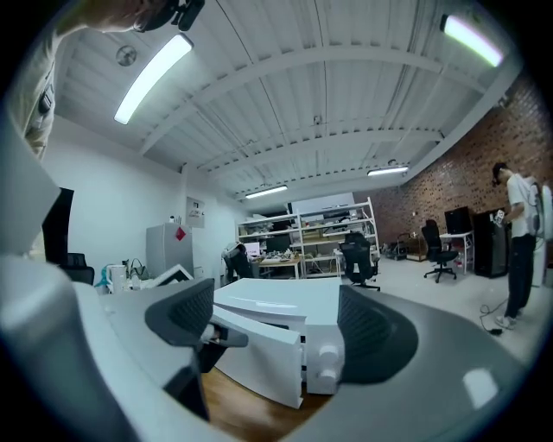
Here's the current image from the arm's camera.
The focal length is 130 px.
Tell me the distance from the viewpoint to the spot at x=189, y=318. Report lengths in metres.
Roughly 0.056 m.
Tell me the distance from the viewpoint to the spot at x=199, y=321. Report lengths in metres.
Roughly 0.062 m.
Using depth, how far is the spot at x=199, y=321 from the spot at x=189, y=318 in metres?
Roughly 0.010 m.
